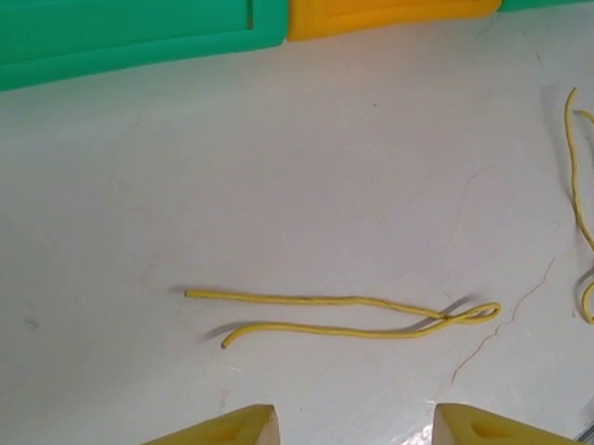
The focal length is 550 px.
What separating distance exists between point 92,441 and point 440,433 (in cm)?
15.0

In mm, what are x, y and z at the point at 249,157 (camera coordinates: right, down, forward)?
(-20, -28, 238)

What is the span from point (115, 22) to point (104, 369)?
0.121 metres

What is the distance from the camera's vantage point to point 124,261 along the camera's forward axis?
211 millimetres

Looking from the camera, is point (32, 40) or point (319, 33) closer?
point (32, 40)

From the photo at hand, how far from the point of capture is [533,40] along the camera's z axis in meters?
0.319

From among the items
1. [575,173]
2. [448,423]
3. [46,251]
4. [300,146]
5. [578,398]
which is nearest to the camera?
[448,423]

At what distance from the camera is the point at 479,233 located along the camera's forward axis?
0.271 metres

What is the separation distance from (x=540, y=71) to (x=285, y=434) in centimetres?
25.0

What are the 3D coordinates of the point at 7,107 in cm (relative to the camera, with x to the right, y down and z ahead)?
(-10.6, -4.2, 21.0)

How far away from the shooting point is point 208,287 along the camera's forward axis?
0.220 meters

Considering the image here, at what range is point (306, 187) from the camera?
0.800 ft

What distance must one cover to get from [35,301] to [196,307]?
56 millimetres

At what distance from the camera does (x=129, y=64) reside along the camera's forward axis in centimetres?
20.1

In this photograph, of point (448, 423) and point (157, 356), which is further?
point (157, 356)

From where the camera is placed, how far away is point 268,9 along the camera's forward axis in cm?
21.0

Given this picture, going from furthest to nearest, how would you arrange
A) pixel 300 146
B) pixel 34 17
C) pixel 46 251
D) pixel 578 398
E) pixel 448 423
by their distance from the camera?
1. pixel 578 398
2. pixel 300 146
3. pixel 46 251
4. pixel 34 17
5. pixel 448 423

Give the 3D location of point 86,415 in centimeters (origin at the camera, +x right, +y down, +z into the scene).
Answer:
(-7.3, 6.7, 19.5)

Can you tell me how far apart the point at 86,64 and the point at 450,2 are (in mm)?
164

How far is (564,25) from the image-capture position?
1.087ft

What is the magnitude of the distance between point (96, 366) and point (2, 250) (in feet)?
0.171

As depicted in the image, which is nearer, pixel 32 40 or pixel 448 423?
pixel 448 423

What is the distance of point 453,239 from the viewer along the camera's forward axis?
0.265 meters
